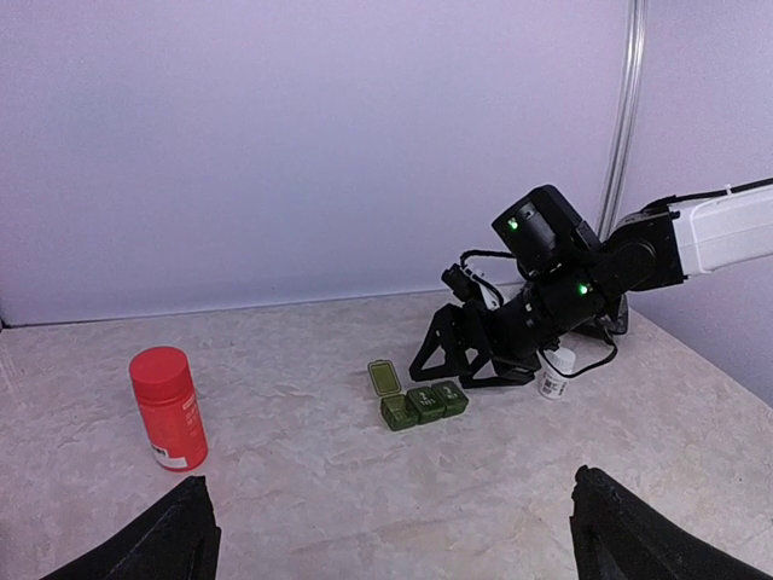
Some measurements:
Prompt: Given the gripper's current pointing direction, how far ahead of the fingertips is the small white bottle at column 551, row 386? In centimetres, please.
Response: 31.5 cm from the fingertips.

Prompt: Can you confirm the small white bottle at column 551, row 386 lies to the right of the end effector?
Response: yes

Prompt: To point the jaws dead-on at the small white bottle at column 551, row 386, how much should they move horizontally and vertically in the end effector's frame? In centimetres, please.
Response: The gripper should go 19.6 cm right and 22.5 cm down.

